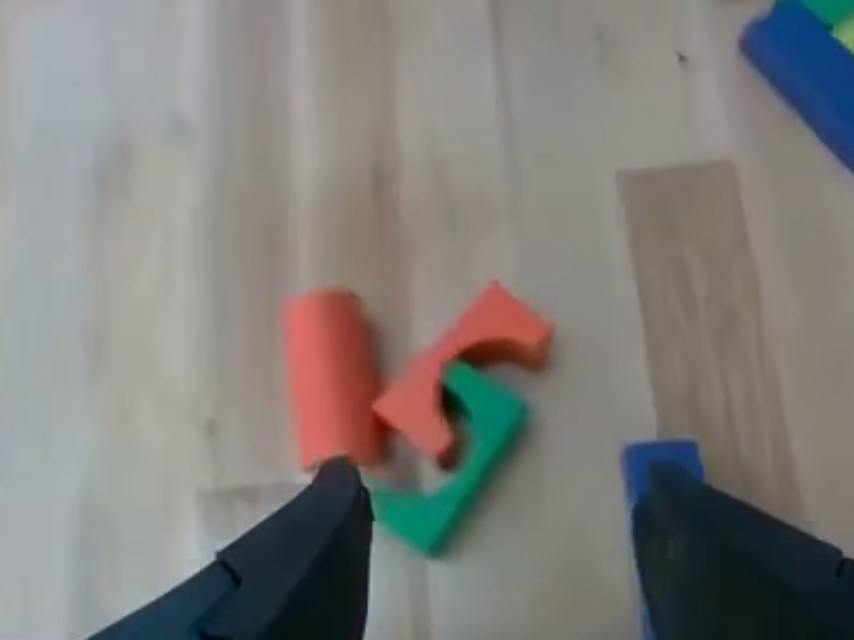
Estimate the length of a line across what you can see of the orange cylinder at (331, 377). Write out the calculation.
True span: about 3.2 cm
Endpoints: (288, 382), (379, 373)
Apparent span = sqrt((379 - 288)^2 + (382 - 373)^2) = 91 px
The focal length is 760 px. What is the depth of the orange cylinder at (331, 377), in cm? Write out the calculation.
Depth = focal length * true span / apparent span = 760 * 3.2 / 91 = 26.7 cm
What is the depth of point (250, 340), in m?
0.294
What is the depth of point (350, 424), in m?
0.255
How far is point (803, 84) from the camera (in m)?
0.293
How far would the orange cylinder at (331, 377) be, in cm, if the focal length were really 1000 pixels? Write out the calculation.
Depth = focal length * true span / apparent span = 1000 * 3.2 / 91 = 35.2 cm
